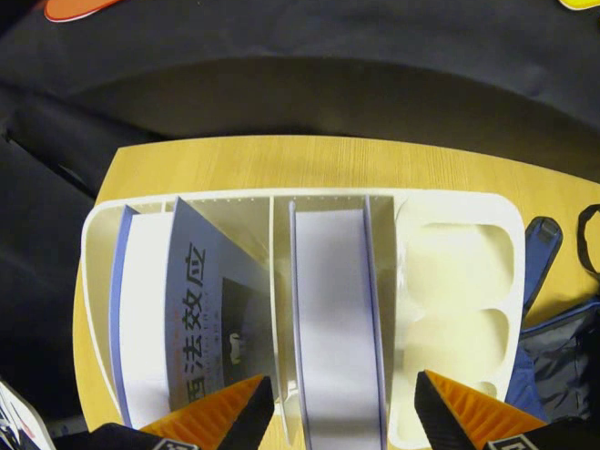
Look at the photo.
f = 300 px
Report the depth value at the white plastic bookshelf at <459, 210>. 6.3 in
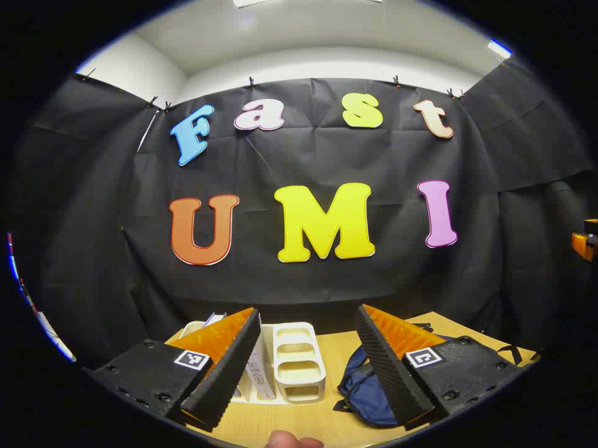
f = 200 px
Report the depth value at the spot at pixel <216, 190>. 27.1 in
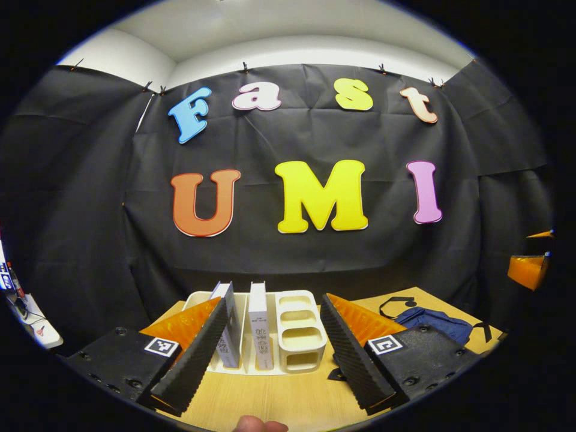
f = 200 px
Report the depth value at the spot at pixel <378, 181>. 25.7 in
